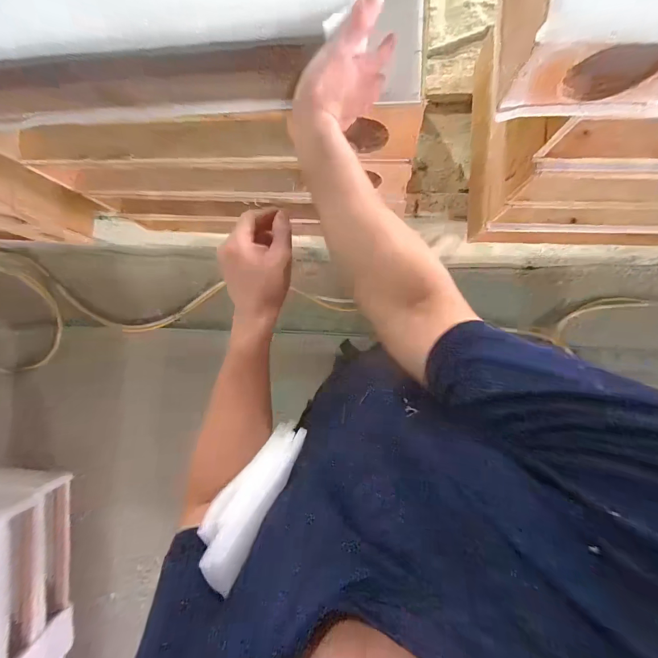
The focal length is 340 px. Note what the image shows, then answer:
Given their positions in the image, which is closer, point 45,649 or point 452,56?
point 452,56

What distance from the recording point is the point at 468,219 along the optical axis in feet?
2.86

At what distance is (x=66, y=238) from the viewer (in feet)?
3.41

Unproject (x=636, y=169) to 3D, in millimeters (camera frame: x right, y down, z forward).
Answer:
(483, -251, 528)

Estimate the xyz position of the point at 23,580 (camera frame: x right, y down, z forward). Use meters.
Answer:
(-1.159, 0.956, 1.274)

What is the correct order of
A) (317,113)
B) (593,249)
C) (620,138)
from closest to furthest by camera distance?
(317,113)
(620,138)
(593,249)

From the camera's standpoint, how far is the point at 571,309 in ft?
4.19

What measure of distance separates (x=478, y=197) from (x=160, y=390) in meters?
1.83

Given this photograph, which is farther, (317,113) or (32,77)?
(32,77)

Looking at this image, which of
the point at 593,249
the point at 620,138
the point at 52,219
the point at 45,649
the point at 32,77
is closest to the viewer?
the point at 32,77

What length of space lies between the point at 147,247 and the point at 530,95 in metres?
1.45

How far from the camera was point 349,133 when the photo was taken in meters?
0.51

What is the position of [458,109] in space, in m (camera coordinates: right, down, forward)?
(0.340, -0.577, 0.881)

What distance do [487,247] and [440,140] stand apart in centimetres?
35.7

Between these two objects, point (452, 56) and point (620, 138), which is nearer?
point (620, 138)

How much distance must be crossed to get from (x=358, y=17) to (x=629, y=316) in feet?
5.82

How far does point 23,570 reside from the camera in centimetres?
127.0

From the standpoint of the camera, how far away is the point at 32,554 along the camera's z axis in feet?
4.27

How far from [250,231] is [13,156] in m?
0.56

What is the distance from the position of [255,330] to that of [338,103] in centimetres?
23.5

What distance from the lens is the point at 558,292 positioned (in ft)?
4.21

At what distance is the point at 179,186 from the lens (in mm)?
759

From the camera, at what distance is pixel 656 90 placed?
1.156 ft
